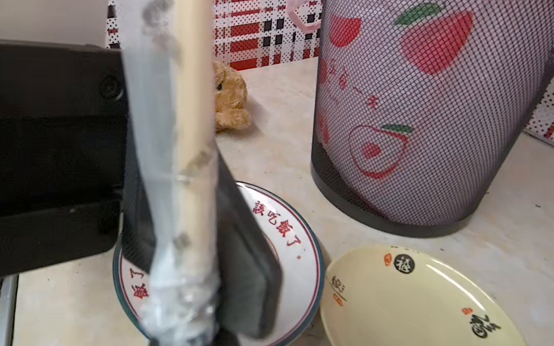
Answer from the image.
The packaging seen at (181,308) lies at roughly 7 cm from the camera.
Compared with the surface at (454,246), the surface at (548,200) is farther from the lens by 8 cm.
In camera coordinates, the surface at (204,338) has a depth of 8 cm.
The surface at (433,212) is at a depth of 44 cm.
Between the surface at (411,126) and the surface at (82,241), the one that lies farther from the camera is the surface at (411,126).
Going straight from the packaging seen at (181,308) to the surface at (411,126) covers 34 cm.
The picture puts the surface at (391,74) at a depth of 35 cm.
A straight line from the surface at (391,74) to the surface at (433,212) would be 16 cm long.
